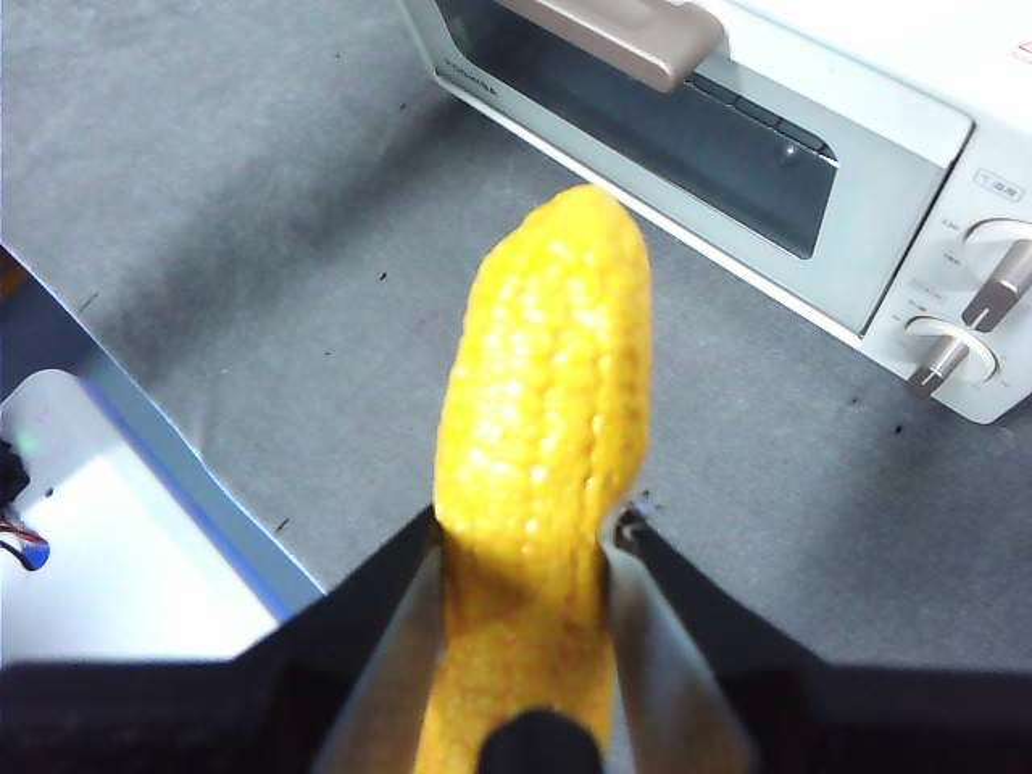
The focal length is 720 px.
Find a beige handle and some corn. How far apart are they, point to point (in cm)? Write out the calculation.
Beige handle: at (657, 41), depth ≈ 22.6 cm
Corn: at (542, 436), depth ≈ 11.1 cm
Offset across the image ≈ 12.0 cm
Depth offset = 22.6 - 11.1 = 11.5 cm
Distance = √(offset across the image² + depth offset²) = √(12.0² + 11.5²) = 16.6 cm
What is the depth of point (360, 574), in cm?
10.0
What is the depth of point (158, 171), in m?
0.516
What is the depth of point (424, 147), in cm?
47.4
